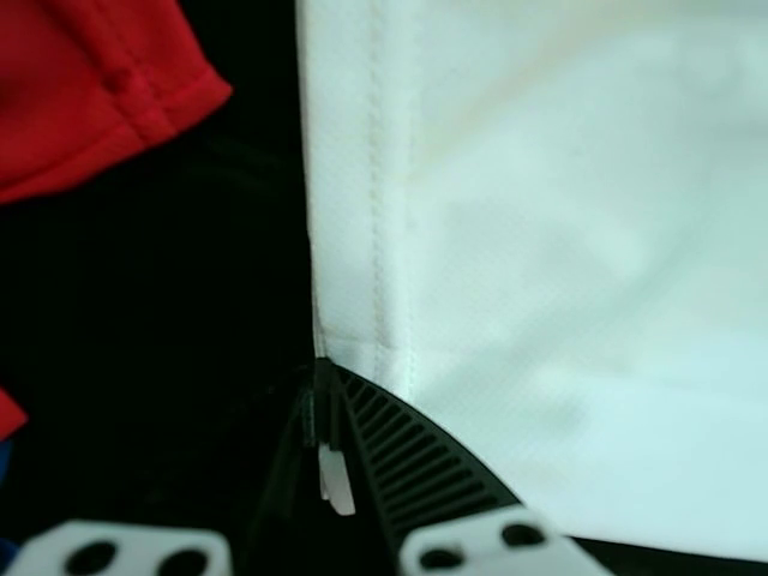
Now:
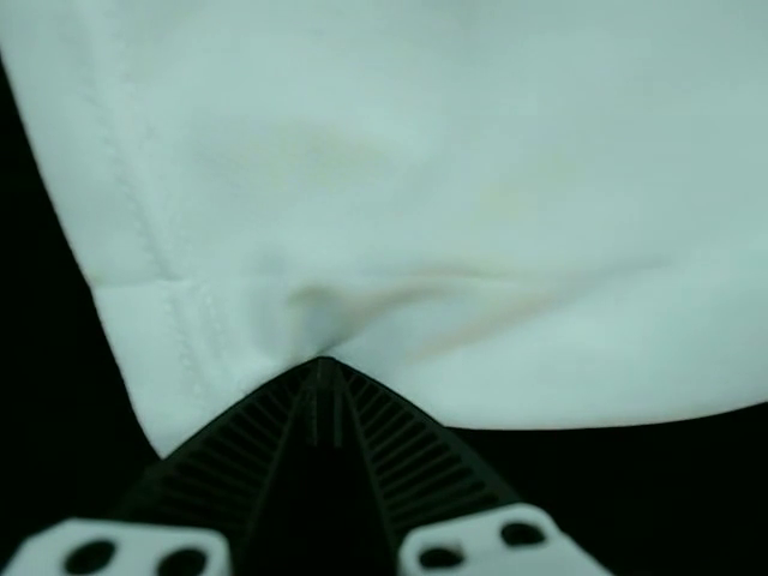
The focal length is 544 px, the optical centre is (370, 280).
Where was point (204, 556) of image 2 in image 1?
on the gripper
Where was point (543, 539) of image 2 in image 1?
on the gripper
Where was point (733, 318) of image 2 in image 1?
out of view
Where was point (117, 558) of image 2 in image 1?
on the gripper
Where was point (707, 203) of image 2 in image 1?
out of view
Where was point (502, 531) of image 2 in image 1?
on the gripper
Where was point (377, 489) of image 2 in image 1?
on the gripper
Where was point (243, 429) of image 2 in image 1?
on the gripper
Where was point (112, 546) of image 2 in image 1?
on the gripper
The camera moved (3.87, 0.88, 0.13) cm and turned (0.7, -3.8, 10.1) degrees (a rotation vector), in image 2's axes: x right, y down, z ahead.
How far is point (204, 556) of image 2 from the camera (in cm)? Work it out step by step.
In image 1: it moves with the camera, so can't triangulate
Depth by eye ≈ 7.8 cm
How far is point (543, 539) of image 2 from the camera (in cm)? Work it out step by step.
In image 1: it moves with the camera, so can't triangulate
Depth by eye ≈ 8.4 cm
